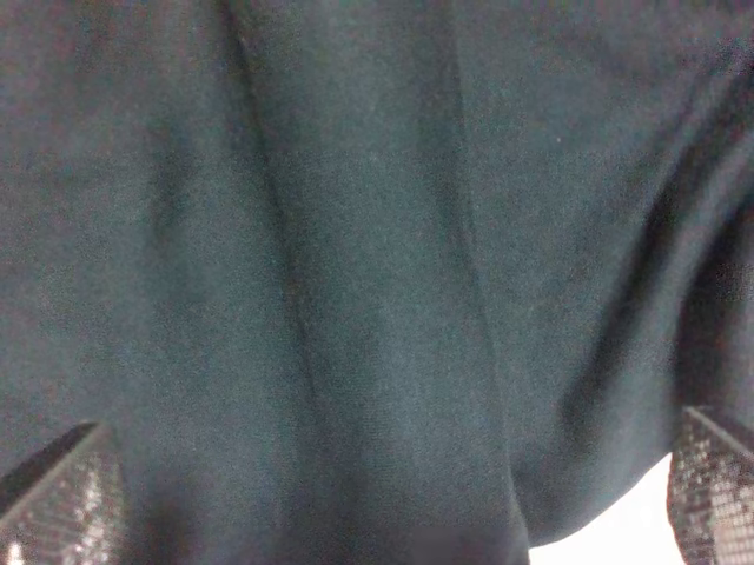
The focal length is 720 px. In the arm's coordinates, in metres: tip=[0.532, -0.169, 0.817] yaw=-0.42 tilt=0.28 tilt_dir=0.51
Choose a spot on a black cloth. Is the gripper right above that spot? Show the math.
Black cloth: pixel (325, 377)
Where the gripper would land: (337, 355)
Offset right in the image ~ -0.003 m
Offset up in the image ~ -0.006 m
Image right, in the arm's axes = (cos(yaw), sin(yaw)) = (cos(-0.42), sin(-0.42)) = (0.913, -0.408)
Image up, in the arm's axes = (-sin(yaw), cos(yaw)) = (0.408, 0.913)
Move = offset right * image right + offset up * image up = -0.003 * (0.913, -0.408) + (-0.006) * (0.408, 0.913) = (-0.005, -0.004) m
Target = tip + move = (0.532, -0.169) + (-0.005, -0.004) = (0.527, -0.173) m
Length of the move = sqrt((-0.005)**2 + (-0.004)**2) = 0.006 m
Lined up (within 0.02 m)? 0.006 < 0.02, so yes
